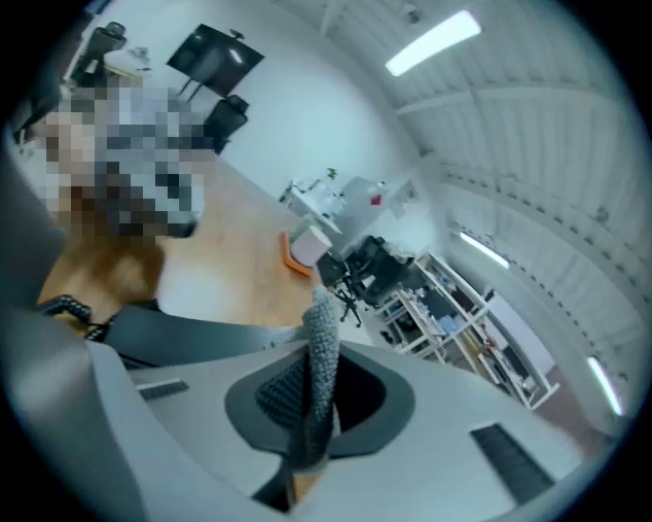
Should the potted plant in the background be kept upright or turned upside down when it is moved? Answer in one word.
Upright

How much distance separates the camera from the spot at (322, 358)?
Roughly 0.09 meters.

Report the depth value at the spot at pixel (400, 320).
Roughly 3.30 meters.

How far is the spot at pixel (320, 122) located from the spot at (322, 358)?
Roughly 2.58 meters.

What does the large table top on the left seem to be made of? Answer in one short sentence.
It seems to be made of wood.

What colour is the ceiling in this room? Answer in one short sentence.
The ceiling is white.

